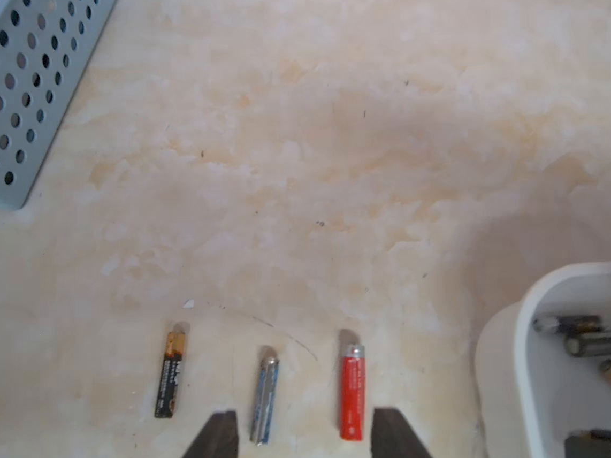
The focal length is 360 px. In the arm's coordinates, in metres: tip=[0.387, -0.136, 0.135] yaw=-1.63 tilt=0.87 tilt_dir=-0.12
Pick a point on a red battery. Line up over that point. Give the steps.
Red battery: at (352, 376)
Going straight down, the gripper lands at: (284, 404)
Offset right in the image ≈ 0.039 m
Offset up in the image ≈ 0.014 m
Image right, in the arm's axes = (cos(yaw), sin(yaw)) = (cos(-1.63), sin(-1.63)) = (-0.059, -0.998)
Image up, in the arm's axes = (-sin(yaw), cos(yaw)) = (0.998, -0.059)
Move = offset right × image right + offset up × image up = 0.039 × (-0.059, -0.998) + 0.014 × (0.998, -0.059) = (0.012, -0.040) m
New position = tip + move = (0.387, -0.136) + (0.012, -0.040) = (0.399, -0.176) m
Length of the move = √(0.012² + (-0.040)²) = 0.042 m
Lined up to begin with (within 0.02 m)? 0.042 ≥ 0.02, so no
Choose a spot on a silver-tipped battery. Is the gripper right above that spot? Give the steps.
Silver-tipped battery: at (270, 365)
Going straight down, the gripper lands at: (284, 404)
Offset right in the image ≈ -0.008 m
Offset up in the image ≈ 0.021 m
Image right, in the arm's axes = (cos(yaw), sin(yaw)) = (cos(-1.63), sin(-1.63)) = (-0.059, -0.998)
Image up, in the arm's axes = (-sin(yaw), cos(yaw)) = (0.998, -0.059)
Move = offset right × image right + offset up × image up = -0.008 × (-0.059, -0.998) + 0.021 × (0.998, -0.059) = (0.021, 0.007) m
New position = tip + move = (0.387, -0.136) + (0.021, 0.007) = (0.408, -0.129) m
Length of the move = √(0.021² + 0.007²) = 0.022 m
Lined up (within 0.02 m)? 0.022 ≥ 0.02, so no
